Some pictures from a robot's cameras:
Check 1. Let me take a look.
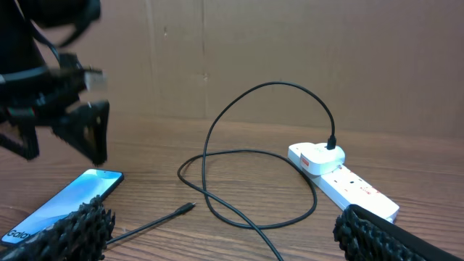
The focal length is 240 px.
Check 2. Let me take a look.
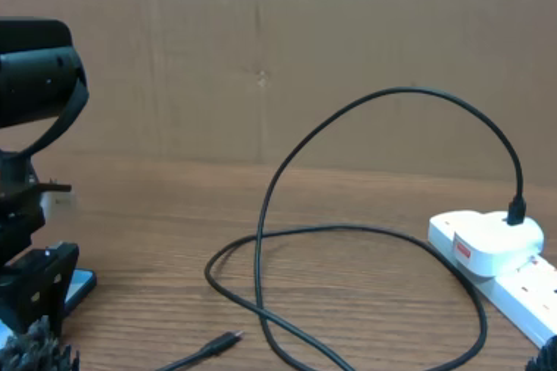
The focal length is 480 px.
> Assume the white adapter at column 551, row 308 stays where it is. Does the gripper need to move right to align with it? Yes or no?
Yes.
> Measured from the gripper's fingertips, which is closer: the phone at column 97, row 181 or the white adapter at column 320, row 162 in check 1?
The white adapter.
